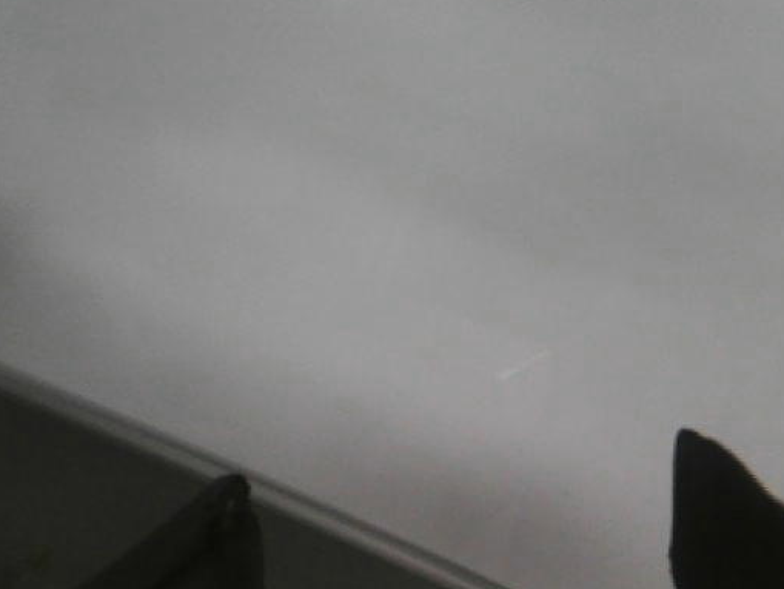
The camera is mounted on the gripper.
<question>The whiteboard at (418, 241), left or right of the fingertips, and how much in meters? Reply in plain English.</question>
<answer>0.021 metres left, roughly.</answer>
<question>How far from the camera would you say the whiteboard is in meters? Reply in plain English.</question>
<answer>The whiteboard sits about 0.328 metres away.</answer>
